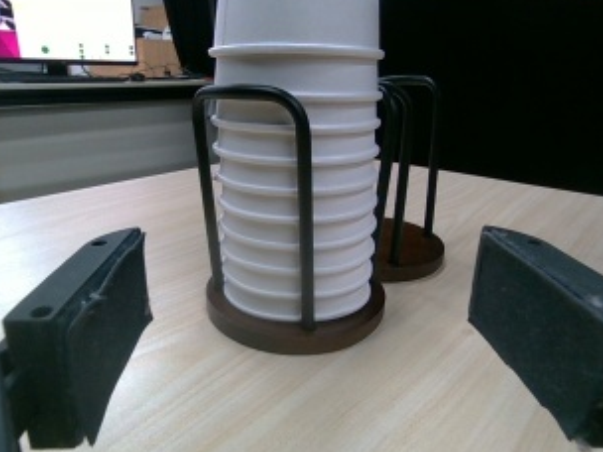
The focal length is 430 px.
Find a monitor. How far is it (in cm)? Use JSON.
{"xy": [56, 26], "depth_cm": 161.7}
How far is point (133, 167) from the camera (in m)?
1.605
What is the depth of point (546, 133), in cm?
71.9
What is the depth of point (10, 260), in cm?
32.0
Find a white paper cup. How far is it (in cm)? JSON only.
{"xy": [278, 12], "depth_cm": 18.0}
